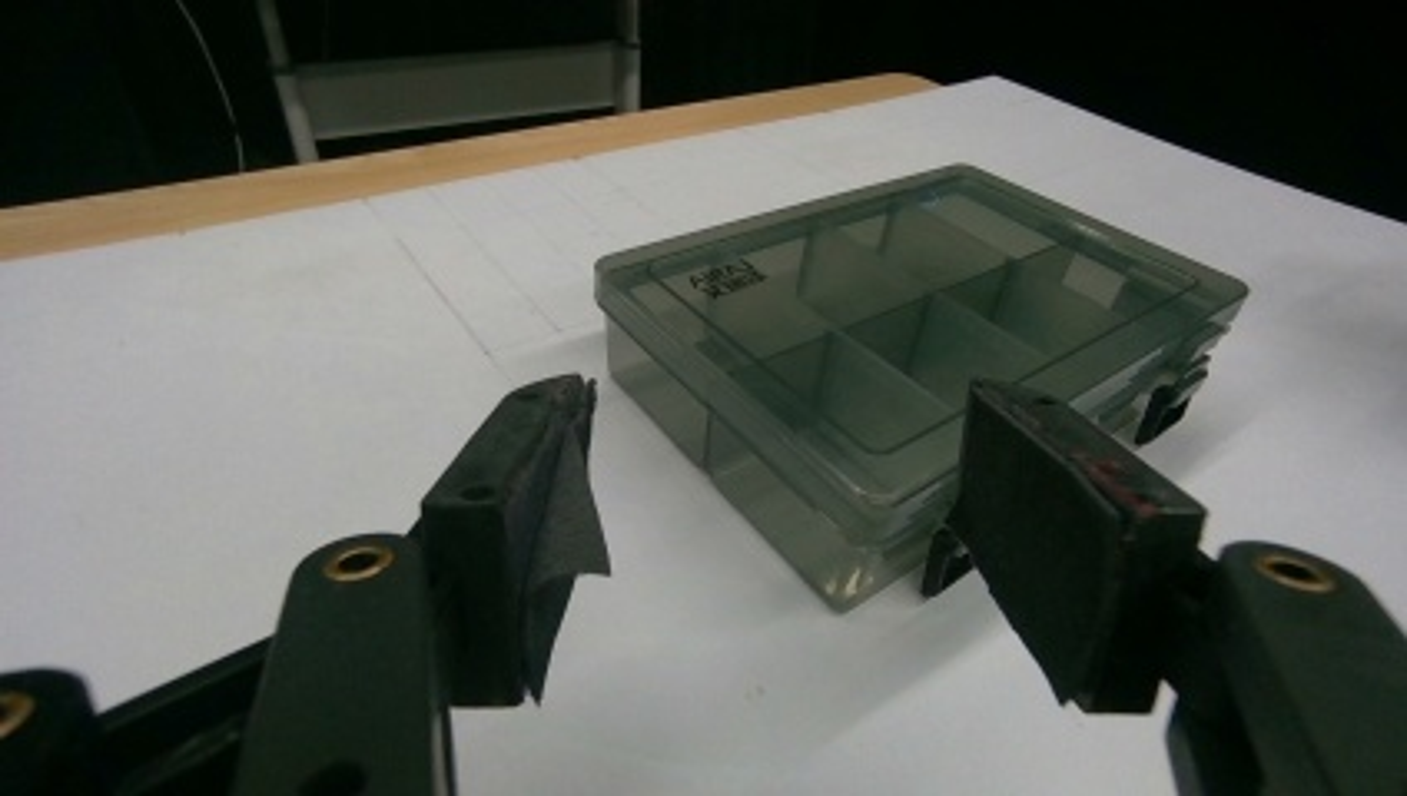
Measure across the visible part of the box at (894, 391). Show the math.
True size ≈ 20.6 cm
Edges: (679, 447), (1244, 300)
Size in pixels = √((1244 − 679)² + (447 − 300)²) = 584 px
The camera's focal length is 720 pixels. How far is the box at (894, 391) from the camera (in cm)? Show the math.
Depth = focal length × true size ÷ size in pixels = 720 × 20.6 ÷ 584 = 25.4 cm
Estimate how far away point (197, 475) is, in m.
0.216
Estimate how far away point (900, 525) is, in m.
0.173
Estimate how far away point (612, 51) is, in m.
1.781
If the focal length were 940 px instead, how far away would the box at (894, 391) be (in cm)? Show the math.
Depth = focal length × true size ÷ size in pixels = 940 × 20.6 ÷ 584 = 33.2 cm
